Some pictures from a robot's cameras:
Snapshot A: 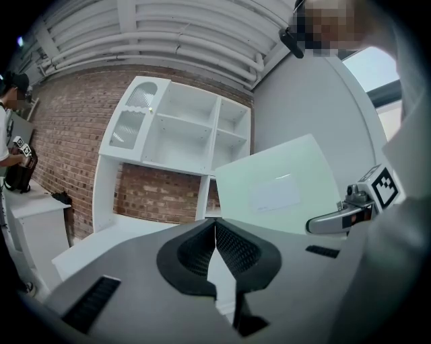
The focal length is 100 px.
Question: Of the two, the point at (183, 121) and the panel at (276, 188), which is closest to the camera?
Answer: The panel at (276, 188).

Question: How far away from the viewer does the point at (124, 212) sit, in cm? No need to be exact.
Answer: Approximately 67 centimeters.

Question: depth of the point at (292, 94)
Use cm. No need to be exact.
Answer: Approximately 73 centimeters.

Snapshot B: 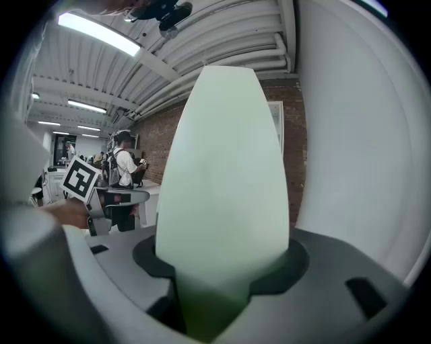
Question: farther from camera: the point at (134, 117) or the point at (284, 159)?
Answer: The point at (134, 117).

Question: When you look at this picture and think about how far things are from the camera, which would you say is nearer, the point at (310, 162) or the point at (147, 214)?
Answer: The point at (310, 162).

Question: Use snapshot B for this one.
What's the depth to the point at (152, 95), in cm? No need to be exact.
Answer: Approximately 185 centimeters.

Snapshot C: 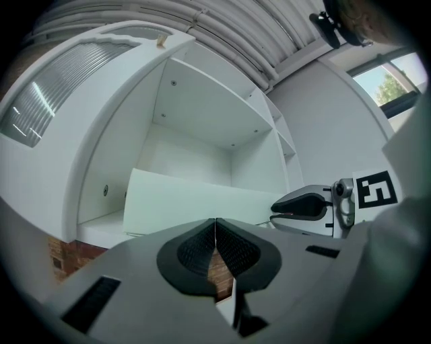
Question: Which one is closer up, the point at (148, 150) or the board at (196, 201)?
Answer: The board at (196, 201).

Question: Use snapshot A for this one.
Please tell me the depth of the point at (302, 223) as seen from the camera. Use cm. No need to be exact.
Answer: Approximately 13 centimeters.

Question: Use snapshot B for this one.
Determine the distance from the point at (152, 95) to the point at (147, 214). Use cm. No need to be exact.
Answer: Approximately 261 centimeters.

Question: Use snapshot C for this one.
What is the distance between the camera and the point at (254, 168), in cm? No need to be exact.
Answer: Approximately 38 centimeters.

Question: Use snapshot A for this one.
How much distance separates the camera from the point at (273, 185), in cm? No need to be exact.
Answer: Approximately 18 centimeters.

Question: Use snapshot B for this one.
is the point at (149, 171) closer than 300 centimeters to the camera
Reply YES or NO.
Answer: YES.

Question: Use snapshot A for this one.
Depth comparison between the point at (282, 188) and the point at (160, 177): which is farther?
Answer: The point at (160, 177).

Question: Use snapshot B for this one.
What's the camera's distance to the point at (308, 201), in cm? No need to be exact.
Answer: Approximately 82 centimeters.

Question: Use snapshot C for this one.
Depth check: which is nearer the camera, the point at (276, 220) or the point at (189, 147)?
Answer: The point at (276, 220).

